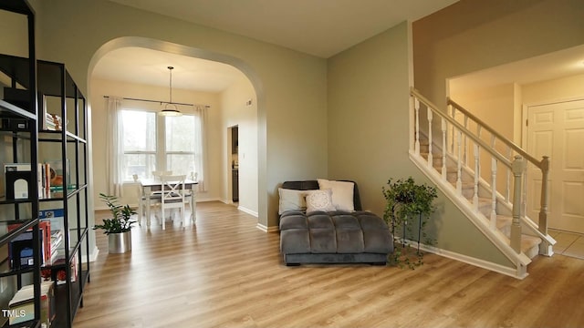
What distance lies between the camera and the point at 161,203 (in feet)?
14.1

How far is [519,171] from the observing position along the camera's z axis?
8.00 feet

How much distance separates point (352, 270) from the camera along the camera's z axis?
2.58 metres

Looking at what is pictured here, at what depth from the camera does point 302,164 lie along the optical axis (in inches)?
173

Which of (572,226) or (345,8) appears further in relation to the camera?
(572,226)

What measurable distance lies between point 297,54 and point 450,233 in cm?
342

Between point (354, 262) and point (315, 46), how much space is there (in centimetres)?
325

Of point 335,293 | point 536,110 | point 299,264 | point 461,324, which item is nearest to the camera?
point 461,324

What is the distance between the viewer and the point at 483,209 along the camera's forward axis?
3180 mm

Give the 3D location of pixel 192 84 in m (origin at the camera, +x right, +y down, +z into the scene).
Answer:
(-2.36, -1.89, 6.09)

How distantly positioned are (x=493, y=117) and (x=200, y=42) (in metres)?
4.84

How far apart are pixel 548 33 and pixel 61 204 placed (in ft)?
18.7

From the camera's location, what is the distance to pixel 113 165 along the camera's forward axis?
5.70 meters

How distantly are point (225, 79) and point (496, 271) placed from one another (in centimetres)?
561

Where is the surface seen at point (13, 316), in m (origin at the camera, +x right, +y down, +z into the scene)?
(-1.39, 0.76, 1.29)

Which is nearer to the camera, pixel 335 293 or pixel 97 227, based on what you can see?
pixel 335 293

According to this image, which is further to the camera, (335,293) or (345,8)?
(345,8)

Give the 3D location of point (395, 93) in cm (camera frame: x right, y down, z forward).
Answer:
(140, -96, 349)

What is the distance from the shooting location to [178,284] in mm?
2299

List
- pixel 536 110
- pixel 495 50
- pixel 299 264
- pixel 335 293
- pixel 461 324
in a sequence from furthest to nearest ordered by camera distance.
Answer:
pixel 536 110
pixel 495 50
pixel 299 264
pixel 335 293
pixel 461 324

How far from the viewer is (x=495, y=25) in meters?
3.38

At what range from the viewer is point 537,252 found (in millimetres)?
2988

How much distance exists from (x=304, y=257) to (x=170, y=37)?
10.0 feet
